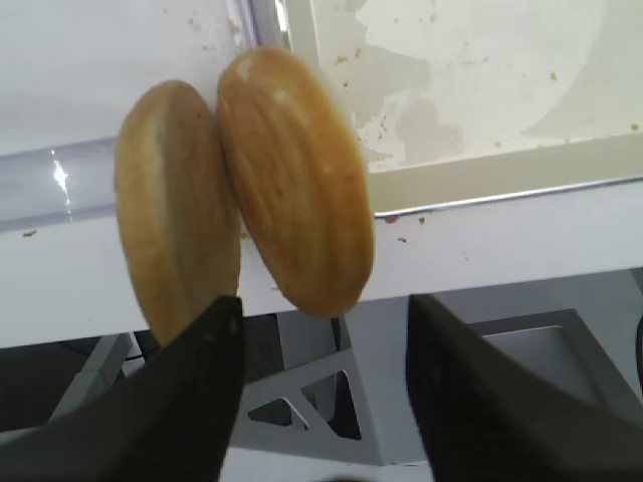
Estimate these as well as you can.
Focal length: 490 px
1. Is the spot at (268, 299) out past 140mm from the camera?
yes
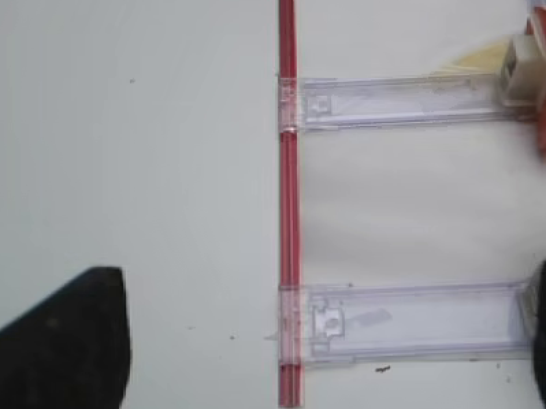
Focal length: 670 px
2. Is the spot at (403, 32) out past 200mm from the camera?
yes
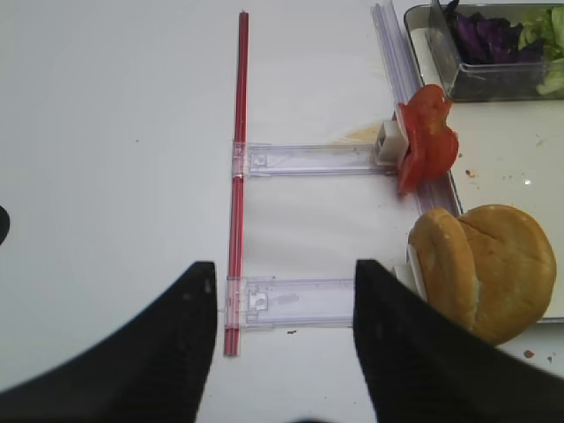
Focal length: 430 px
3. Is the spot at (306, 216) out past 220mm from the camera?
yes
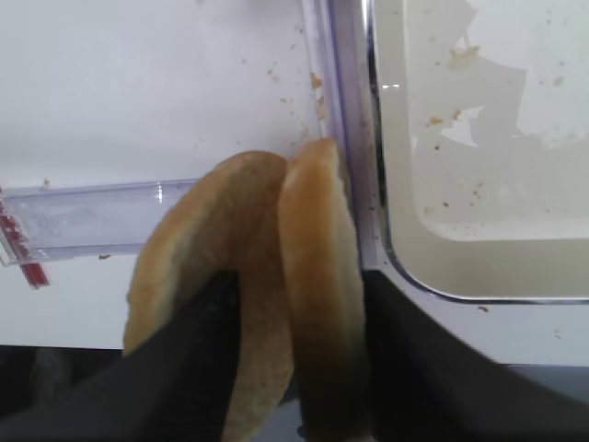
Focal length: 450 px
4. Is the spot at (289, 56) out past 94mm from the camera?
yes
